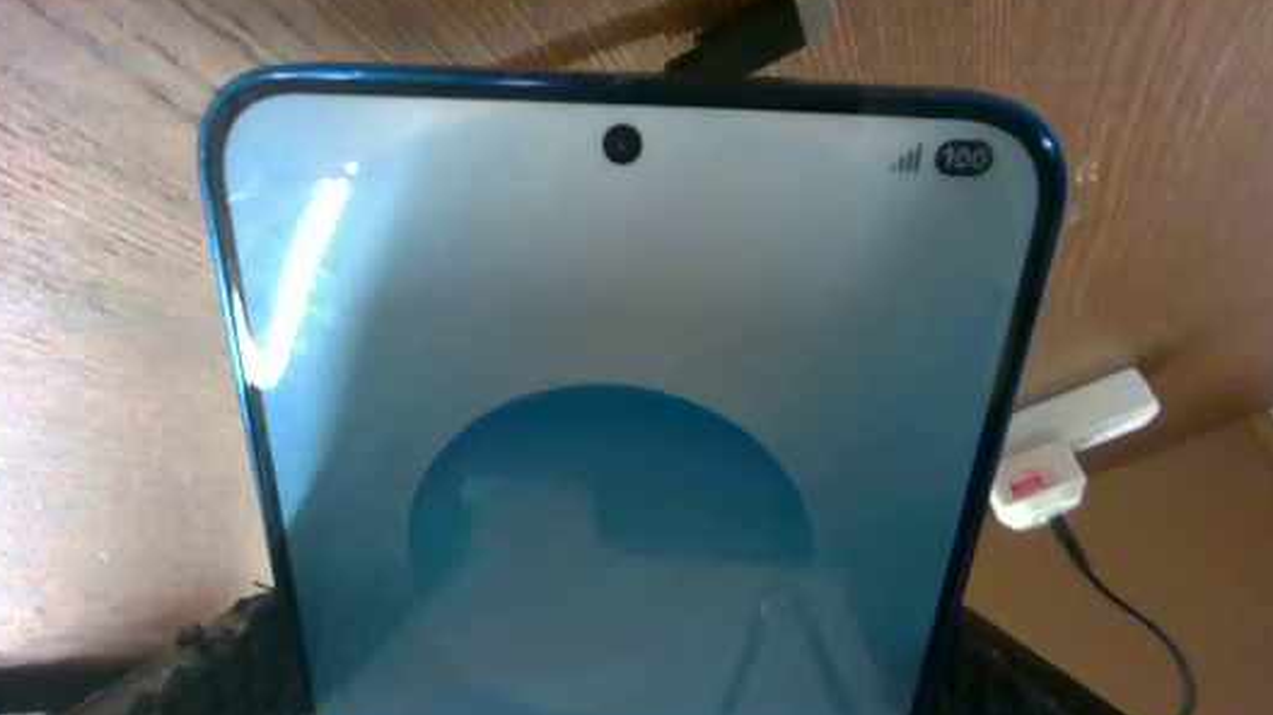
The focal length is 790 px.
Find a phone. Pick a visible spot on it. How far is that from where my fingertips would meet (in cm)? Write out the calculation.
Where the fingertips would meet: at (619, 644), depth: about 9.5 cm
Phone: at (629, 305), depth: about 7.3 cm
Forward = object depth - fingertip depth = 7.3 - 9.5 = -2.2 cm
Right of the fingertips: about 0.1 cm
Down from the fingertips: about -3.9 cm
Distance = sqrt(forward^2 + right^2 + down^2) = sqrt((-2.2)^2 + 0.1^2 + (-3.9)^2) = 4.5 cm
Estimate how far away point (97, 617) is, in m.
0.319
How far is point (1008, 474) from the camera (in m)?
0.444
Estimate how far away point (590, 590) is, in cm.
8.7
